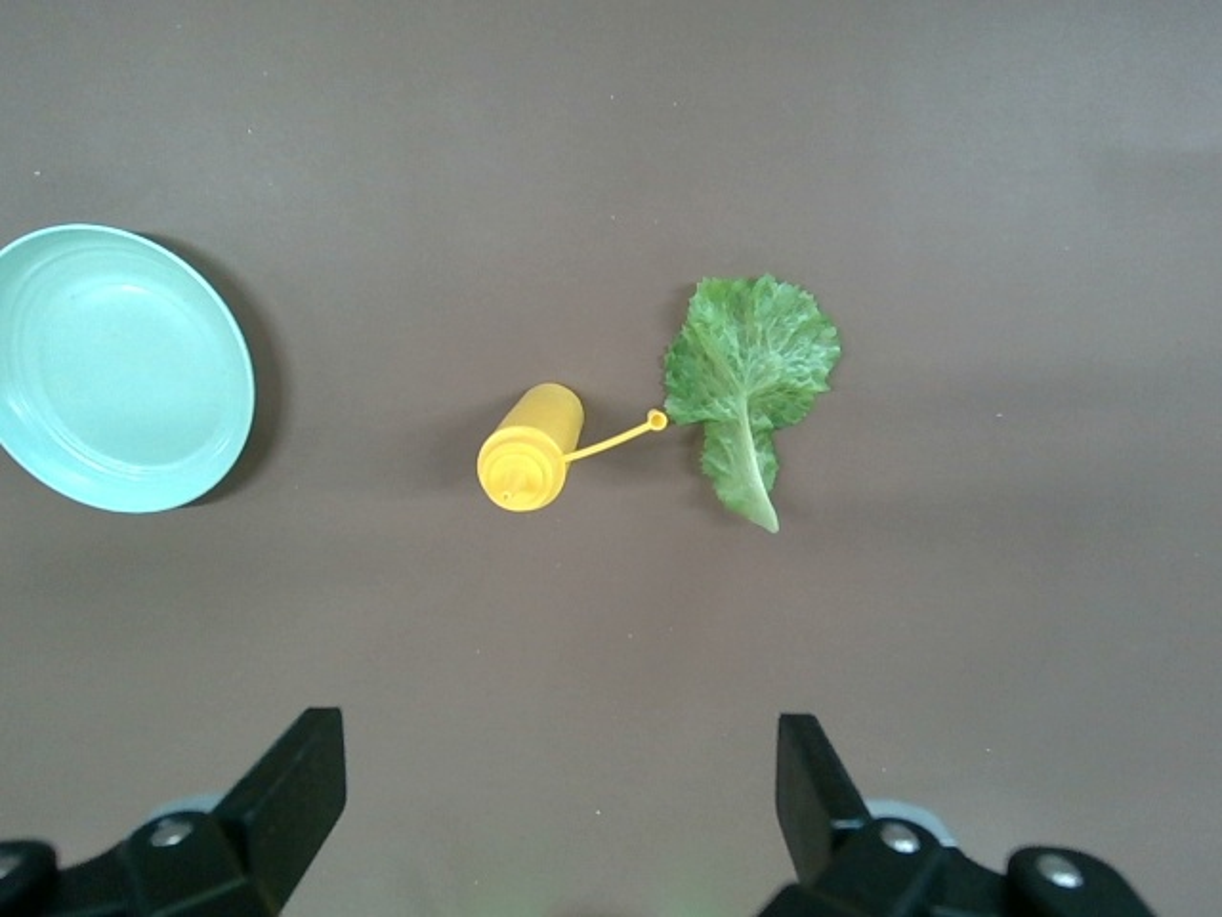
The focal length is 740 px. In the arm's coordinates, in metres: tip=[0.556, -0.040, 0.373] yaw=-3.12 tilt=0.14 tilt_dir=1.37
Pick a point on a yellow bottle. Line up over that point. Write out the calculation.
Yellow bottle: pixel (527, 453)
Going straight down, the gripper lands at: (610, 414)
Error right in the image ≈ -0.039 m
Error up in the image ≈ 0.008 m (measured parallel to the ground, though from here the point appears below the landing spot)
Image right, in the arm's axes = (cos(yaw), sin(yaw)) = (cos(-3.12), sin(-3.12)) = (-1.000, -0.022)
Image up, in the arm's axes = (-sin(yaw), cos(yaw)) = (0.022, -1.000)
Move = error right · image right + error up · image up = -0.039 · (-1.000, -0.022) + 0.008 · (0.022, -1.000) = (0.039, -0.007) m
New position = tip + move = (0.556, -0.040) + (0.039, -0.007) = (0.595, -0.047) m
Length of the move = √(0.039² + (-0.007)²) = 0.040 m
Lined up to begin with (within 0.02 m)? 0.040 ≥ 0.02, so no
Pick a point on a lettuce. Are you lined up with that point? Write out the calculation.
Lettuce: pixel (753, 354)
Going straight down, the gripper lands at: (610, 414)
Error right in the image ≈ 0.096 m
Error up in the image ≈ 0.044 m
Image right, in the arm's axes = (cos(yaw), sin(yaw)) = (cos(-3.12), sin(-3.12)) = (-1.000, -0.022)
Image up, in the arm's axes = (-sin(yaw), cos(yaw)) = (0.022, -1.000)
Move = error right · image right + error up · image up = 0.096 · (-1.000, -0.022) + 0.044 · (0.022, -1.000) = (-0.095, -0.046) m
New position = tip + move = (0.556, -0.040) + (-0.095, -0.046) = (0.461, -0.086) m
Length of the move = √((-0.095)² + (-0.046)²) = 0.106 m
Lined up (within 0.02 m)? 0.106 ≥ 0.02, so no
